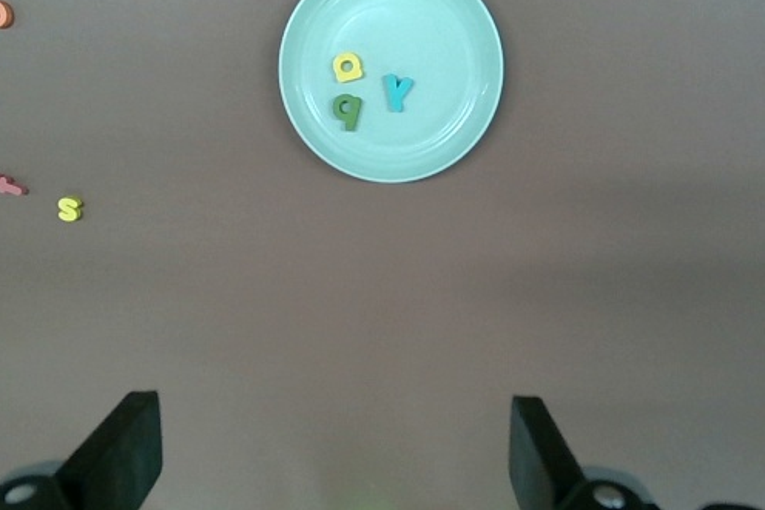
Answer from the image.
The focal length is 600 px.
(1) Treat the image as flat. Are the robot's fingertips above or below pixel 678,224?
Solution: below
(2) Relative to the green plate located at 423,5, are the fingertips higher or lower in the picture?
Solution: lower
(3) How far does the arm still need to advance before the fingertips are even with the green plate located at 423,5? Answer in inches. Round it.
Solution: 15
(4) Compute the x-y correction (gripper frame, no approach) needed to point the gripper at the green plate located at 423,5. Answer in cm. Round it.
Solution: 5 right and 18 up
